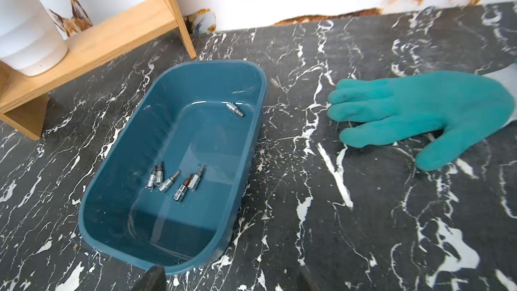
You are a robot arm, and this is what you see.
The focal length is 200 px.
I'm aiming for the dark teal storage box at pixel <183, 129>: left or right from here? left
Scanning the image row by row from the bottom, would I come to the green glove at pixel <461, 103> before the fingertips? no
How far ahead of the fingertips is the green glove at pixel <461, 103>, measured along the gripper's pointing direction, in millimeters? 159 millimeters
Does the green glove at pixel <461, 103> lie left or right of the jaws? right
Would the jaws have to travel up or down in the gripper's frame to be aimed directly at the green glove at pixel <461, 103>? up
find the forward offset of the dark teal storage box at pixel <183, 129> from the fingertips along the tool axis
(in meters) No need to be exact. 0.24 meters
